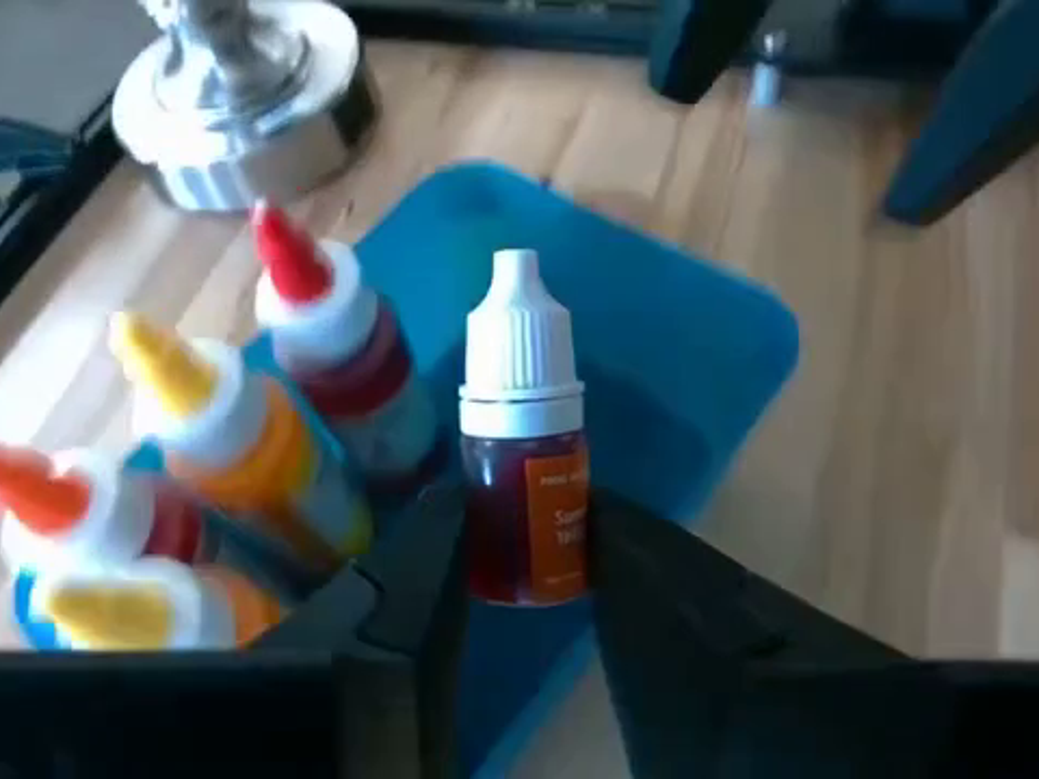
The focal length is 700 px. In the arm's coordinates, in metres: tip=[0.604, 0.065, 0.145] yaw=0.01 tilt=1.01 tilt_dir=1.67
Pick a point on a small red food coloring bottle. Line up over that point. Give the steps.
Small red food coloring bottle: pixel (524, 464)
Where the gripper would land: (539, 516)
Gap right in the image ≈ 0.000 m
Gap up in the image ≈ 0.000 m
Image right, in the arm's axes = (cos(yaw), sin(yaw)) = (cos(0.01), sin(0.01)) = (1.000, 0.010)
Image up, in the arm's axes = (-sin(yaw), cos(yaw)) = (-0.010, 1.000)
Move = gap right × image right + gap up × image up = 0.000 × (1.000, 0.010) + 0.000 × (-0.010, 1.000) = (0.000, 0.000) m
Target = tip + move = (0.604, 0.065) + (0.000, 0.000) = (0.604, 0.065) m
Distance to move = √(0.000² + 0.000²) = 0.000 m
Lined up before the move (within 0.02 m)? 0.000 < 0.02, so yes
